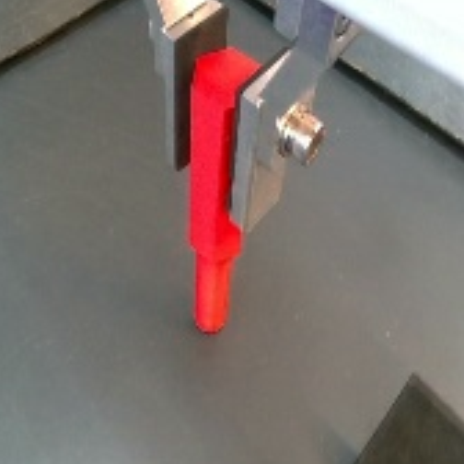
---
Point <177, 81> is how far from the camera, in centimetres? Around 13.9 cm.
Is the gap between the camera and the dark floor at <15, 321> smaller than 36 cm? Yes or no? yes
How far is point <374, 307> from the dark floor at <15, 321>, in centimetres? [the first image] Just about 17.3 cm.
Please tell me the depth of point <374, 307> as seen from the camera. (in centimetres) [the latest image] Around 21.9 cm.
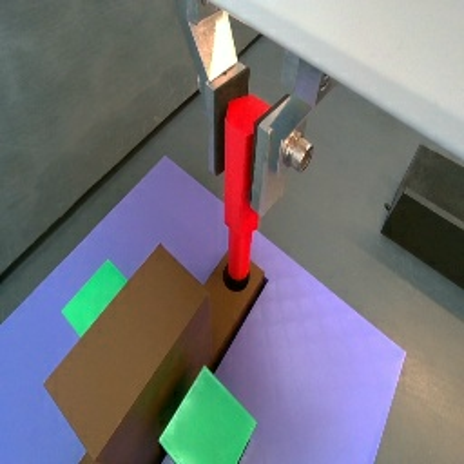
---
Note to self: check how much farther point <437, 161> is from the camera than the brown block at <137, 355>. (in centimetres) By about 19.9 cm.
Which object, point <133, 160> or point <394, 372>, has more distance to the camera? Probably point <133, 160>.
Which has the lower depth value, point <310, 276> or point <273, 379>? Point <273, 379> is nearer.
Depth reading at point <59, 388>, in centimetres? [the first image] Somewhere near 18.0 cm.
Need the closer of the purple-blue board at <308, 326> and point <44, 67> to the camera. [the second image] The purple-blue board at <308, 326> is the nearer one.
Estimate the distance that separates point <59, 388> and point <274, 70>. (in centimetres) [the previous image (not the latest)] Somewhere around 13.6 cm.
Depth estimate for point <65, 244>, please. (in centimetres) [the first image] 21.7 cm, roughly.
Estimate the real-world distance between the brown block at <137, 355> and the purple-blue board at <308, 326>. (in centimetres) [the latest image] Close to 13.0 cm.
